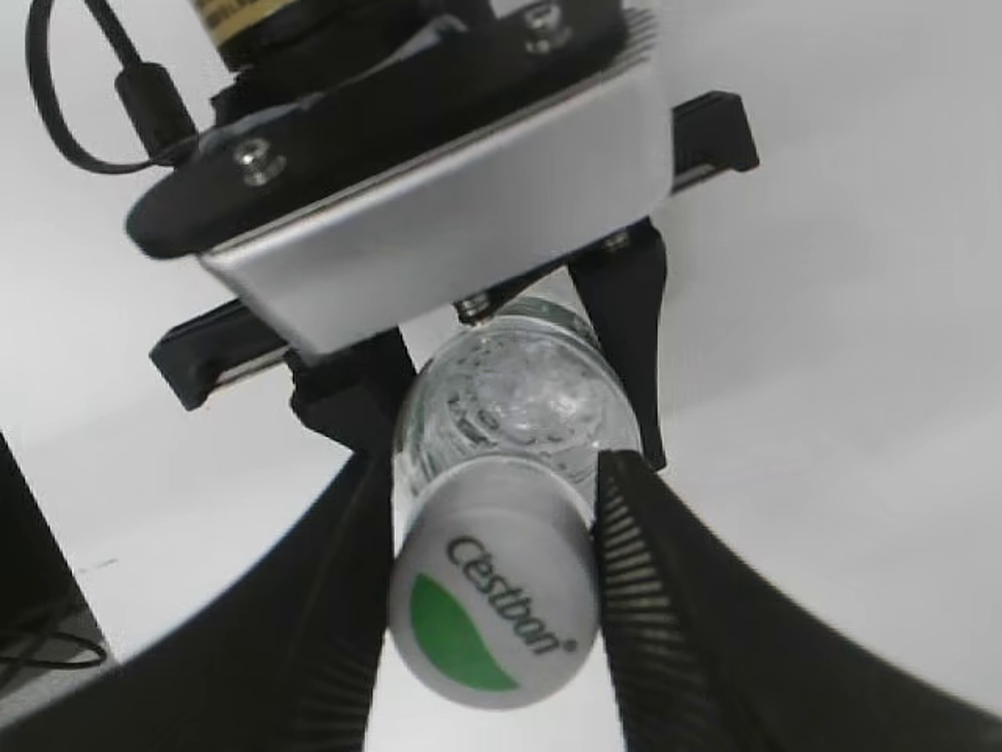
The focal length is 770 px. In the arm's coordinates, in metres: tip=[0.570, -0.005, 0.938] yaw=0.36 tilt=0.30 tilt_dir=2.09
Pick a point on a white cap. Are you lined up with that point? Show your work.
White cap: at (493, 602)
Going straight down, the gripper lands at: (497, 508)
Gap right in the picture ≈ -0.001 m
Gap up in the picture ≈ -0.007 m
Picture right, in the arm's axes = (cos(yaw), sin(yaw)) = (cos(0.36), sin(0.36)) = (0.936, 0.352)
Picture up, in the arm's axes = (-sin(yaw), cos(yaw)) = (-0.352, 0.936)
Move = gap right × picture right + gap up × picture up = -0.001 × (0.936, 0.352) + (-0.007) × (-0.352, 0.936) = (0.002, -0.007) m
Target = tip + move = (0.570, -0.005) + (0.002, -0.007) = (0.572, -0.012) m
Length of the move = √(0.002² + (-0.007)²) = 0.007 m
Lined up (within 0.02 m)? 0.007 < 0.02, so yes
